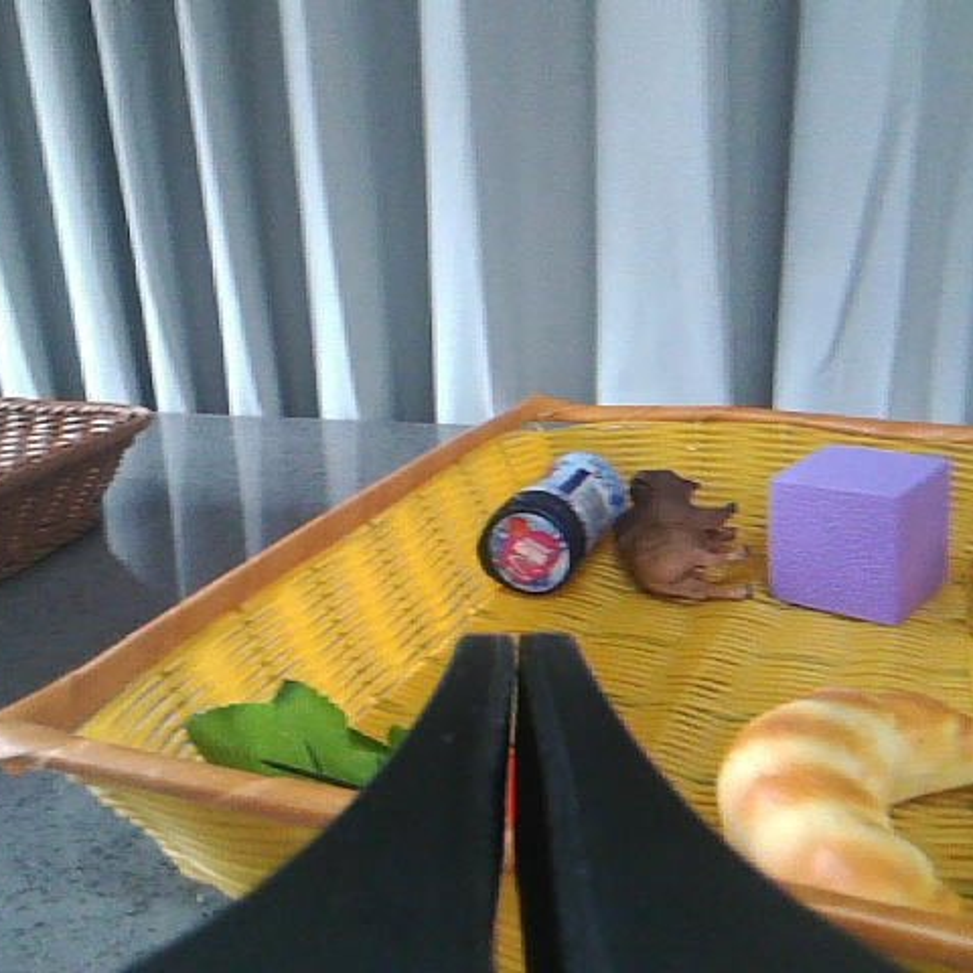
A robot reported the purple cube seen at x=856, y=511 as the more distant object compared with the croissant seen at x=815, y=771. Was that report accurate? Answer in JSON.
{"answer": "yes"}
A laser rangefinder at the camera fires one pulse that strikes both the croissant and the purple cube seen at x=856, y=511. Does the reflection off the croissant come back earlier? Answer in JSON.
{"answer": "yes"}
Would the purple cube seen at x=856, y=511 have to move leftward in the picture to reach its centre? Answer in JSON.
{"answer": "yes"}
